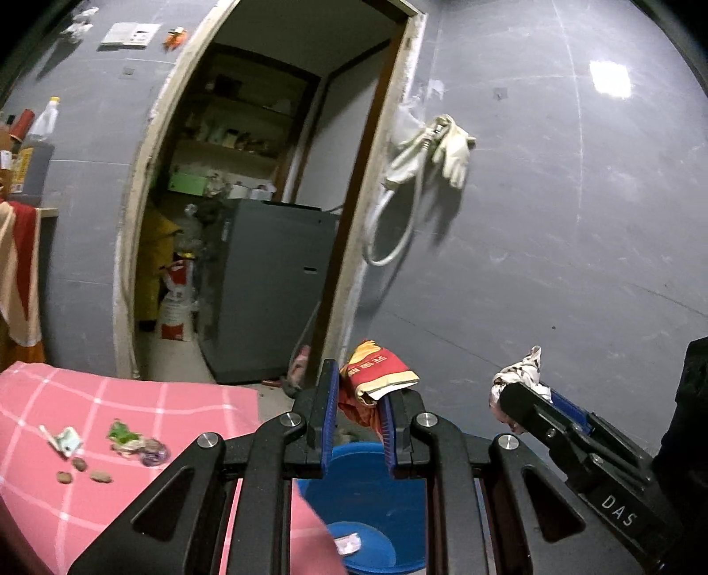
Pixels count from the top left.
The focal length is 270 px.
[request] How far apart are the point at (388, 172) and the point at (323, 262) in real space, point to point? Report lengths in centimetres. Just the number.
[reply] 63
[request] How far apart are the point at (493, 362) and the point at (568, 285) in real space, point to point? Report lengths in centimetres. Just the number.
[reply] 28
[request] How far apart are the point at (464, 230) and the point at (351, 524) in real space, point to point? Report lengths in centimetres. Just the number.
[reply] 83
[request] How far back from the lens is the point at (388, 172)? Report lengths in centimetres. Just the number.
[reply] 74
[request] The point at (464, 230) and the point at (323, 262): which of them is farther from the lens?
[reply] point at (323, 262)
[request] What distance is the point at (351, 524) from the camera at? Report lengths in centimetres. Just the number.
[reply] 47
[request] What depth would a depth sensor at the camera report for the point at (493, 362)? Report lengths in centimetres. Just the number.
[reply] 62
